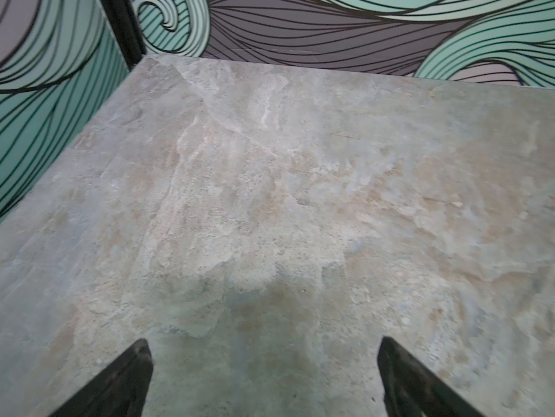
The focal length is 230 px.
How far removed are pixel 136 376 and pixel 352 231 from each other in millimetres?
170

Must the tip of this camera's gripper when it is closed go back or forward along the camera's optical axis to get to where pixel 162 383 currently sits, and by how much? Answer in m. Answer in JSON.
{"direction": "forward", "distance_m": 0.039}

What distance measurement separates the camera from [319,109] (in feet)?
0.97

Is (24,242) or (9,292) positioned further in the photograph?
(24,242)

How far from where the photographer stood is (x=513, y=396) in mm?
144

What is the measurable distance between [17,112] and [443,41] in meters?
0.54

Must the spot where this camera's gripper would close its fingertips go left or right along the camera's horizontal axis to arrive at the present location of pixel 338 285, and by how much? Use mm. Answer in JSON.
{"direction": "right", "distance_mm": 51}

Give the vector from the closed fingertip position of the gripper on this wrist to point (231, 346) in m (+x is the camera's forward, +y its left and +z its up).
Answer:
(0.053, 0.022, -0.029)

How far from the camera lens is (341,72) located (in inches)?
13.69

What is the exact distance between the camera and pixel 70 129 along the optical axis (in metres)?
0.29

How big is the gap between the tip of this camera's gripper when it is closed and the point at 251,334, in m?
0.06

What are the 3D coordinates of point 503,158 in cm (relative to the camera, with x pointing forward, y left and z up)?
(26.3, -23.6, 4.8)

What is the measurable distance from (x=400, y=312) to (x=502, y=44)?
404 millimetres

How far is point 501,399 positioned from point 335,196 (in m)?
0.16

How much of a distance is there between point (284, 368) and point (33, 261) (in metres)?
0.20

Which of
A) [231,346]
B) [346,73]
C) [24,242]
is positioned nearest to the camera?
[231,346]

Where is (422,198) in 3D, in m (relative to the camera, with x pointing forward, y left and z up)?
(0.225, -0.133, 0.008)

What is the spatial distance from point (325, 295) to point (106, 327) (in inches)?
5.91

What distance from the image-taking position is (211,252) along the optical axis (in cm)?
18.1

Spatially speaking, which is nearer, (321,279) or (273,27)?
(321,279)

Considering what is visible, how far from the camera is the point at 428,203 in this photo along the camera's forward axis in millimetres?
223

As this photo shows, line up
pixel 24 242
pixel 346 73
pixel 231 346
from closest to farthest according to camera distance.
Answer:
1. pixel 231 346
2. pixel 24 242
3. pixel 346 73

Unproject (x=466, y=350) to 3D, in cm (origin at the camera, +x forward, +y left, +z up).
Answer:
(15.6, -12.1, -8.5)

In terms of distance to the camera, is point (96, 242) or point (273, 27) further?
point (273, 27)

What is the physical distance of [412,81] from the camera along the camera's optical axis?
343mm

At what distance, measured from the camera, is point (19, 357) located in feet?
0.43

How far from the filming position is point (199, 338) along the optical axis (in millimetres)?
147
